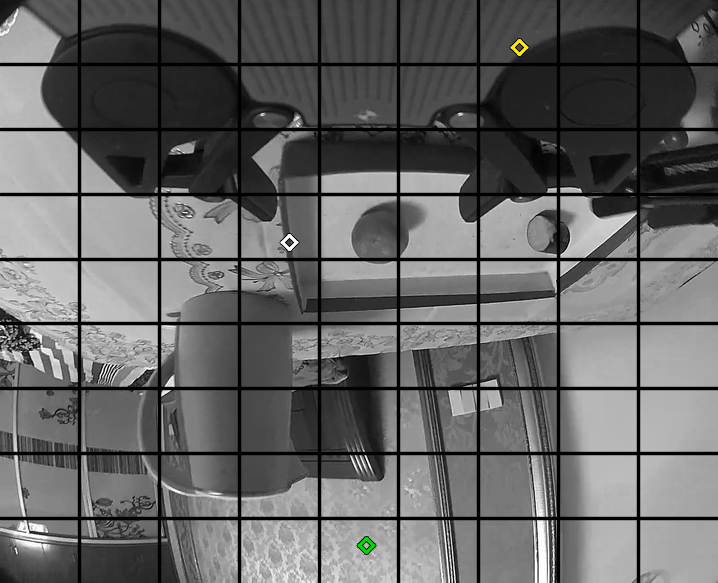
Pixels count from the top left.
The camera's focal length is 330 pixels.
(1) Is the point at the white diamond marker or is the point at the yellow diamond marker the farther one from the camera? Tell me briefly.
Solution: Probably the point at the white diamond marker.
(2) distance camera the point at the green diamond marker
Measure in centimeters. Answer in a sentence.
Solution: I'd say 114.7 cm.
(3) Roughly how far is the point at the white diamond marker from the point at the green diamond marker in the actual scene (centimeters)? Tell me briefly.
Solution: ~142.5 cm
